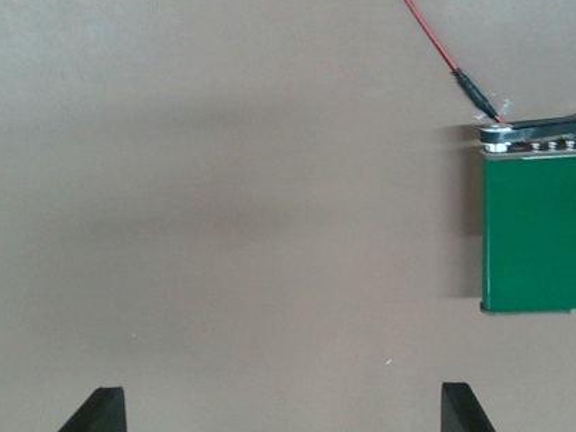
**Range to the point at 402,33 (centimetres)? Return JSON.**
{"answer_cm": 48.8}

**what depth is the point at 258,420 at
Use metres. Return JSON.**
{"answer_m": 0.670}

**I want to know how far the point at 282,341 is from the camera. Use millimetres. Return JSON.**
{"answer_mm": 625}

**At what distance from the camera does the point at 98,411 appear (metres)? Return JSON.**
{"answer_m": 0.138}

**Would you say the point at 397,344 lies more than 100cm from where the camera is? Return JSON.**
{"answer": false}

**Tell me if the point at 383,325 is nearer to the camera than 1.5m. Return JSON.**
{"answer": true}

